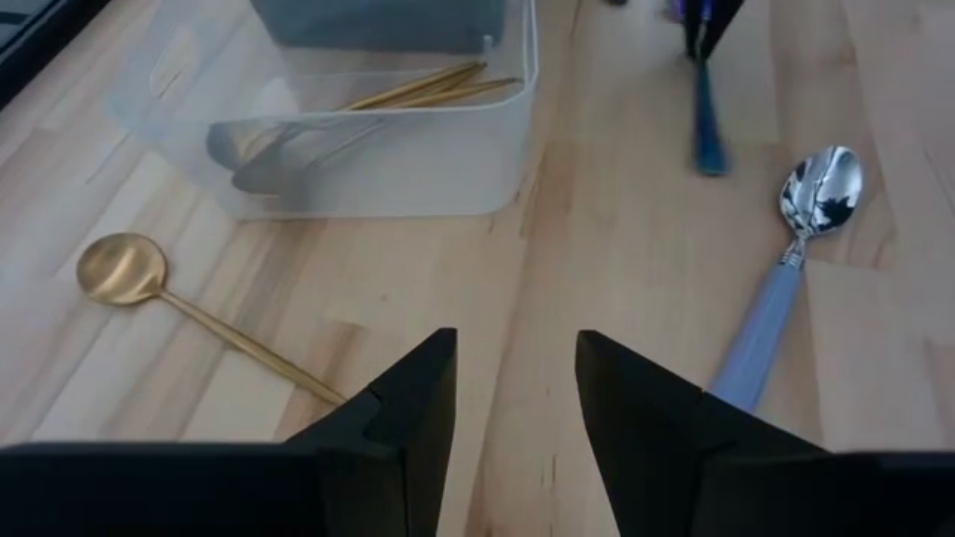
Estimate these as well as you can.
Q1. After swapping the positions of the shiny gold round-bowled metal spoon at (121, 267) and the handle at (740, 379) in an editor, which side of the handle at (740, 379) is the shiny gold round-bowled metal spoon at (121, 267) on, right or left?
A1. right

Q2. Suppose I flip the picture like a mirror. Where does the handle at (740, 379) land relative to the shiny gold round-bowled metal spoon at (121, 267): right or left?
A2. left

